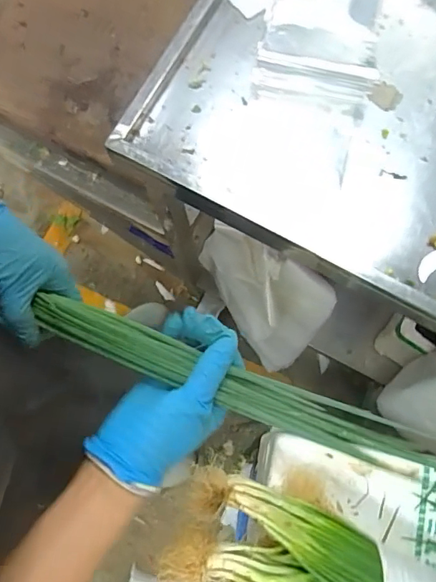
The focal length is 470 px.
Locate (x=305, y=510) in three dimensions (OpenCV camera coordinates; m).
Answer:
(0.104, 0.261, 0.530)

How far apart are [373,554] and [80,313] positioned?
42.5 cm

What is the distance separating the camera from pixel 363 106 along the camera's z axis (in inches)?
25.92

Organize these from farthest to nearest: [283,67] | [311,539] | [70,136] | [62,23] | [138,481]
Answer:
[62,23]
[70,136]
[283,67]
[311,539]
[138,481]

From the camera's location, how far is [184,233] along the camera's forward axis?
38.46 inches

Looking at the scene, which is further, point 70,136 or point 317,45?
point 70,136

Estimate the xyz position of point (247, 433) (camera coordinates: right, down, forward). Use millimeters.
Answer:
(83, 402, 1283)

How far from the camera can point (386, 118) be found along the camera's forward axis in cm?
65.5

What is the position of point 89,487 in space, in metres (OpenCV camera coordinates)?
(-0.094, 0.144, 0.338)

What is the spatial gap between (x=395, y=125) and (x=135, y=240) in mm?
719

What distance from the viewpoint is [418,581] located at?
50.4cm

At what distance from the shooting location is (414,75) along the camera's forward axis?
26.30 inches

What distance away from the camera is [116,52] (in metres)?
0.993

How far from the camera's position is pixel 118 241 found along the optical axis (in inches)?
57.03

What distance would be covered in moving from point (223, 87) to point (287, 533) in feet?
1.914

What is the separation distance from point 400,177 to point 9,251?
0.490m

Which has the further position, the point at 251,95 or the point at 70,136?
the point at 70,136

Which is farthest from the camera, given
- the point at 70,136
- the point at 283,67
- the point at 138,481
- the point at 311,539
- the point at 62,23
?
the point at 62,23

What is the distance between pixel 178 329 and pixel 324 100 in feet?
1.406

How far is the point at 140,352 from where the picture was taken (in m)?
0.391

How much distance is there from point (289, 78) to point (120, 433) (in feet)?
1.718

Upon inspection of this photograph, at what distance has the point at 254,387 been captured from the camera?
14.49 inches
